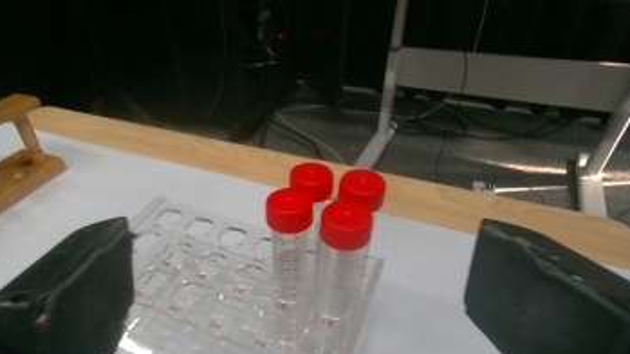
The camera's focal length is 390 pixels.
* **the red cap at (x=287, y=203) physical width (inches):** 0.7
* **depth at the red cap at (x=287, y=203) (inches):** 6.6
